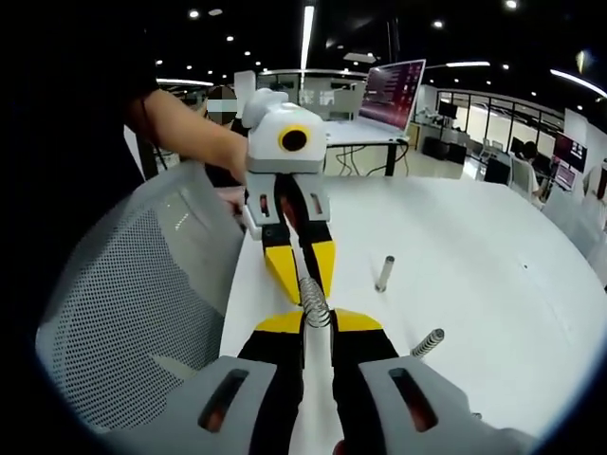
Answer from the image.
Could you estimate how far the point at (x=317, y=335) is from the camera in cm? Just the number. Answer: 20.5
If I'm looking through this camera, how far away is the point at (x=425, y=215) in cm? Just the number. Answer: 42.3
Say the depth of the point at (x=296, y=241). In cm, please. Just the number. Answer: 35.2
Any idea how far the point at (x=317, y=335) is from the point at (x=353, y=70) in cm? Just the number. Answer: 621.5
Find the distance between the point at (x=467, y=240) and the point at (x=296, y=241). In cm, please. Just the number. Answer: 36.3
